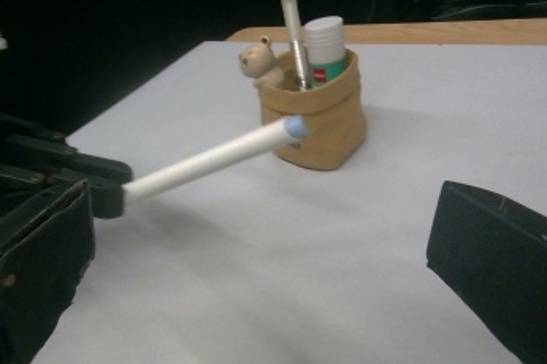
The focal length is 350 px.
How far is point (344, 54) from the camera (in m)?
0.242
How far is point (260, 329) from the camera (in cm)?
20.1
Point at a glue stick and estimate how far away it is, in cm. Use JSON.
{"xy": [324, 29], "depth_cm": 22.9}
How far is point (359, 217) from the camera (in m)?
0.236
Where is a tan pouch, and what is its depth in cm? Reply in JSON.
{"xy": [328, 106], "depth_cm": 24.1}
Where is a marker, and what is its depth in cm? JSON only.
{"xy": [283, 132], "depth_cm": 16.1}
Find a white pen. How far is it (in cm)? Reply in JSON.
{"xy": [289, 0], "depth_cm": 26.8}
